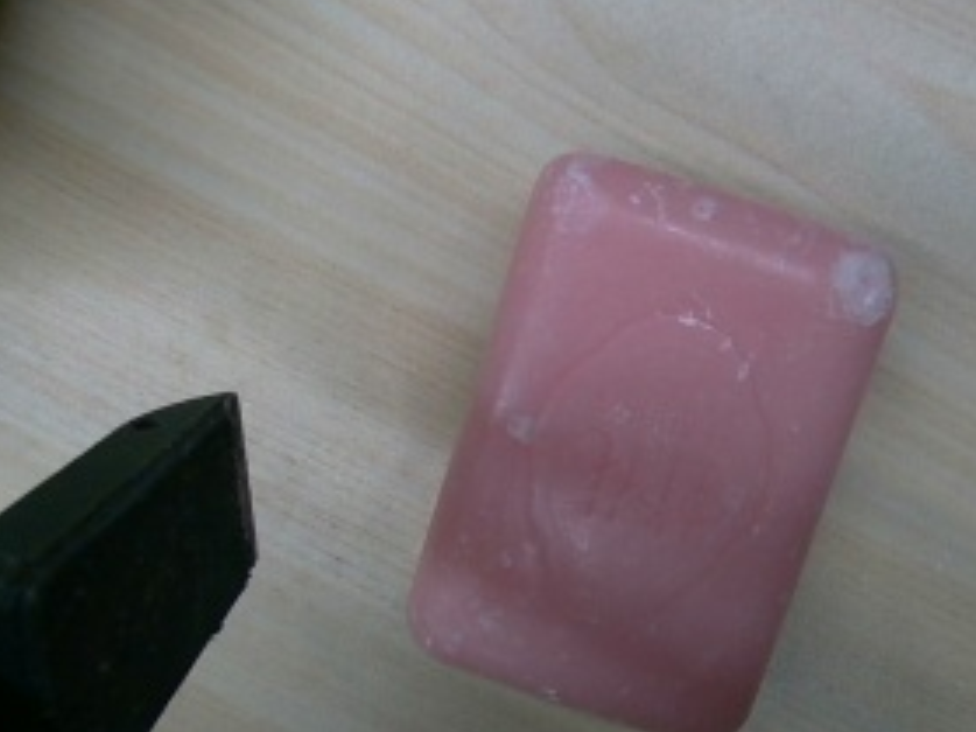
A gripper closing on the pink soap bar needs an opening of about 0.050 m.
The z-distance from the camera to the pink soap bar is 0.100 m.
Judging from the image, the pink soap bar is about 0.074 m long.
